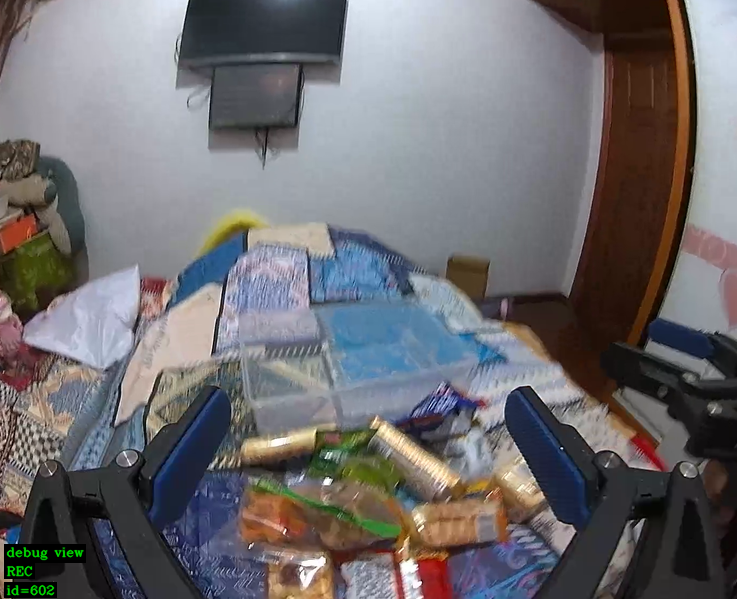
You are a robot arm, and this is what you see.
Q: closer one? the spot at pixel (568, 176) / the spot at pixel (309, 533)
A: The spot at pixel (309, 533)
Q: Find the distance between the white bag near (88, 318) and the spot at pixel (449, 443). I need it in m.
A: 0.957 m
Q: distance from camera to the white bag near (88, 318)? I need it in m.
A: 0.686 m
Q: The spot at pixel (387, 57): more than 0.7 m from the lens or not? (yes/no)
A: Yes
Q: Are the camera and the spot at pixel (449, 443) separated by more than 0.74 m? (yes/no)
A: No
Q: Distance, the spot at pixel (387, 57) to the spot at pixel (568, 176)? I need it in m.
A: 1.351 m
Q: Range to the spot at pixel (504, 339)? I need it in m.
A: 0.556 m
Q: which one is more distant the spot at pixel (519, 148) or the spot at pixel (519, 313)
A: The spot at pixel (519, 313)
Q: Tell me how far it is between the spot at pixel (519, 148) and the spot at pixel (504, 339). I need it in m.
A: 1.515 m
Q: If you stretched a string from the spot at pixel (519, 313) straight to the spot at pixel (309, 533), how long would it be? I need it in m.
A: 2.085 m
